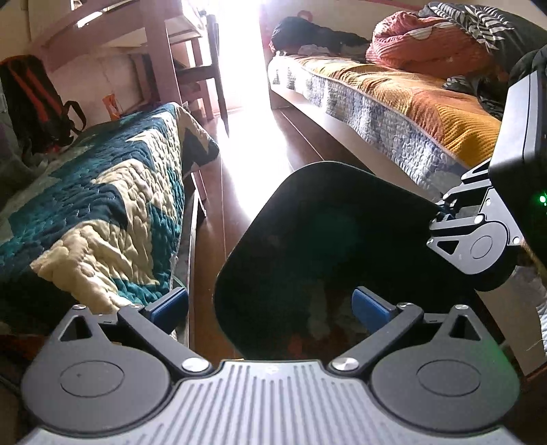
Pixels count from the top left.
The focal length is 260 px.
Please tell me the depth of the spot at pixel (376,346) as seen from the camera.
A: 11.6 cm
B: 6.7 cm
B
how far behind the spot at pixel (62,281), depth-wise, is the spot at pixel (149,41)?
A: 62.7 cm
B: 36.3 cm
B
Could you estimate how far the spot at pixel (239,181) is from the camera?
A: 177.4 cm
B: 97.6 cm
B
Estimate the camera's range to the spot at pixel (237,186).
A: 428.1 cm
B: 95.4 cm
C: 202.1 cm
B
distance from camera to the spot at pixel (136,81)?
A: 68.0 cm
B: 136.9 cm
B
